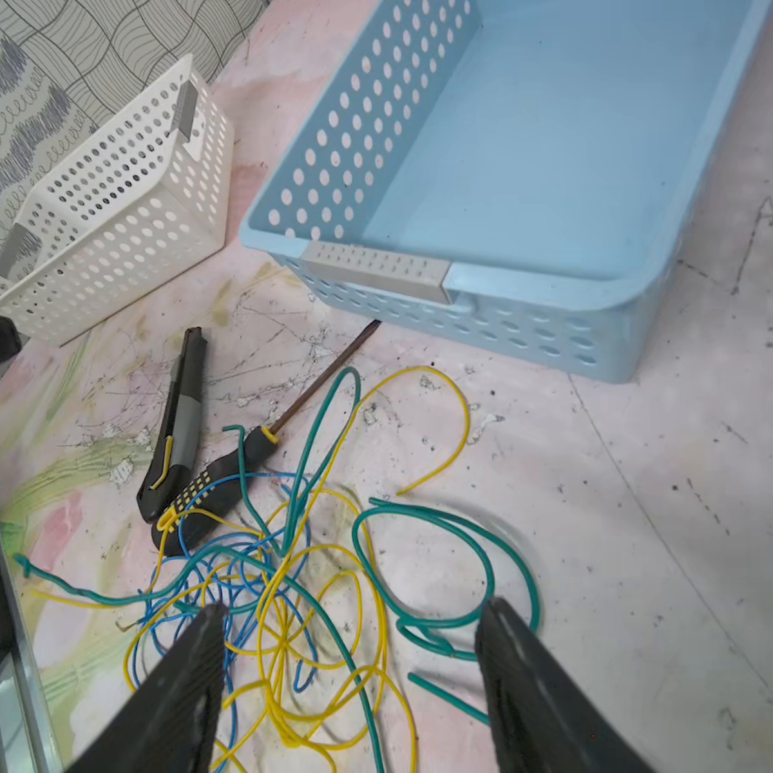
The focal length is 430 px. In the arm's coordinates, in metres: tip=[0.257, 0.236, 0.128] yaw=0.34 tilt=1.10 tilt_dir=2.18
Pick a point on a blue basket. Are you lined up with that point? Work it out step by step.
Blue basket: at (480, 191)
Going straight down, the gripper lands at: (476, 651)
Gap right in the picture ≈ 0.043 m
Gap up in the picture ≈ 0.238 m
Picture right, in the arm's axes = (cos(yaw), sin(yaw)) = (cos(0.34), sin(0.34)) = (0.943, 0.333)
Picture up, in the arm's axes = (-sin(yaw), cos(yaw)) = (-0.333, 0.943)
Move = gap right × picture right + gap up × picture up = 0.043 × (0.943, 0.333) + 0.238 × (-0.333, 0.943) = (-0.039, 0.239) m
New position = tip + move = (0.257, 0.236) + (-0.039, 0.239) = (0.218, 0.475) m
Distance to move = √((-0.039)² + 0.239²) = 0.242 m
Lined up (within 0.02 m)? 0.242 ≥ 0.02, so no
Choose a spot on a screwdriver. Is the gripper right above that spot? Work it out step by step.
Screwdriver: at (218, 500)
Going straight down, the gripper lands at: (476, 651)
Gap right in the picture ≈ -0.138 m
Gap up in the picture ≈ 0.073 m
Picture right, in the arm's axes = (cos(yaw), sin(yaw)) = (cos(0.34), sin(0.34)) = (0.943, 0.333)
Picture up, in the arm's axes = (-sin(yaw), cos(yaw)) = (-0.333, 0.943)
Move = gap right × picture right + gap up × picture up = -0.138 × (0.943, 0.333) + 0.073 × (-0.333, 0.943) = (-0.154, 0.023) m
New position = tip + move = (0.257, 0.236) + (-0.154, 0.023) = (0.103, 0.259) m
Distance to move = √((-0.154)² + 0.023²) = 0.156 m
Lined up (within 0.02 m)? 0.156 ≥ 0.02, so no
